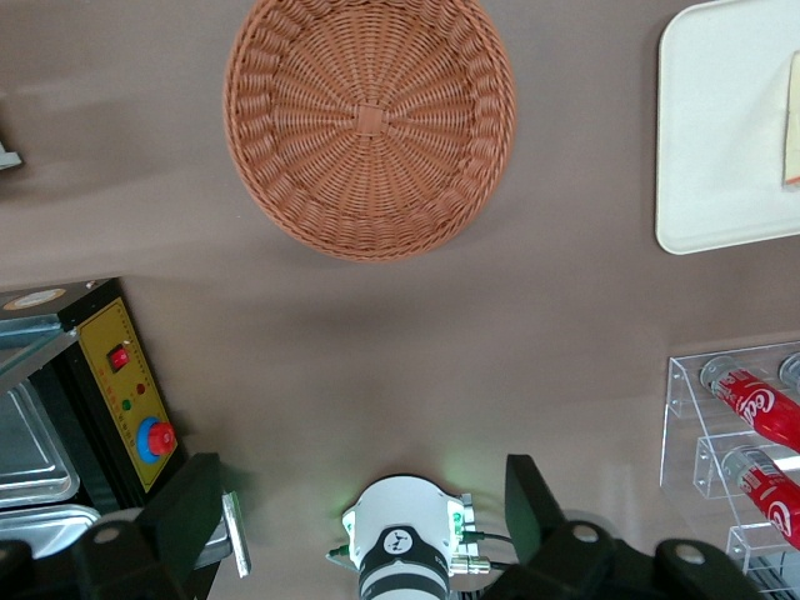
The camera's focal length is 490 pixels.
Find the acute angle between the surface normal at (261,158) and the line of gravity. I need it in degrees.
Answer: 56
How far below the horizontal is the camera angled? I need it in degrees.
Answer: 68
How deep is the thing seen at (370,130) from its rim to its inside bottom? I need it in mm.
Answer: 43
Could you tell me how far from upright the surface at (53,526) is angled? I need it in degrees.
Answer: 83
